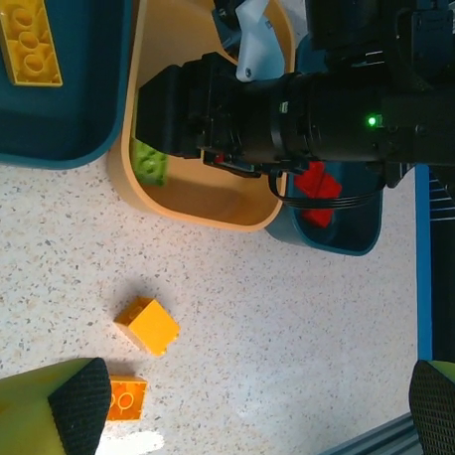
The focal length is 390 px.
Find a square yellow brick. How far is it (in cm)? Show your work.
Pixel: (145, 322)
Edges: (129, 305), (168, 344)
Apparent size = √((168 − 129)² + (344 − 305)²) = 55 px
Physical size ≈ 4.8 cm
Depth = focal length × physical size ÷ apparent size = 390 × 4.8 ÷ 55 = 34.0 cm
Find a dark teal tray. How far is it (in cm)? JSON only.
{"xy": [46, 128], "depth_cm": 30.0}
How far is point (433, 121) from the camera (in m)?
0.170
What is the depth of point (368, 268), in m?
0.575
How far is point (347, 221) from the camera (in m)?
0.508
